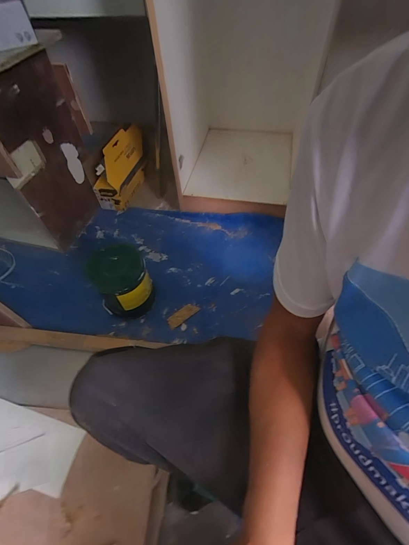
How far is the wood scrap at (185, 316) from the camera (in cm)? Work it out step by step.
Endpoints: (169, 326), (197, 306)
Physical size ≈ 11.8 cm
Size in pixels = √((197 - 169)² + (326 - 306)²) = 34 px
Focal length ≈ 270 px
Depth = focal length × physical size / size in pixels = 270 × 11.8 / 34 = 93.7 cm
